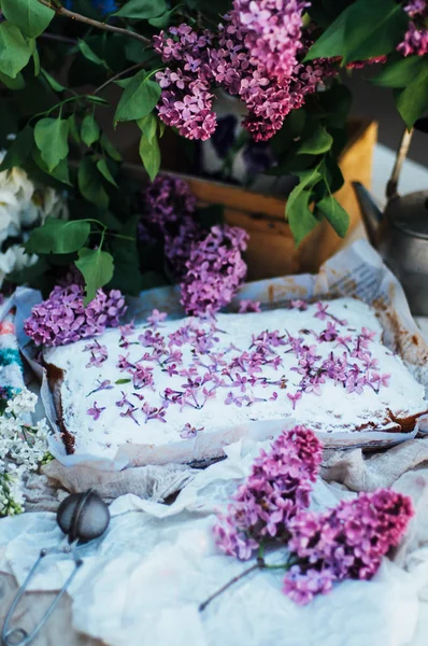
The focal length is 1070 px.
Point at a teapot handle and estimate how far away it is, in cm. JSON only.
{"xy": [398, 165], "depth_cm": 117.9}
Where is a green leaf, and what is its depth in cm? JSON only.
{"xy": [301, 205], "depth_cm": 106.8}
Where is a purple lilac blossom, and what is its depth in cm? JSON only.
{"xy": [240, 69], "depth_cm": 93.4}
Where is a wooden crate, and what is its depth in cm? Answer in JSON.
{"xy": [272, 212], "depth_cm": 124.5}
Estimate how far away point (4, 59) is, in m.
0.964
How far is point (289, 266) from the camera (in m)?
1.261
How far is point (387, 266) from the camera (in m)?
1.183
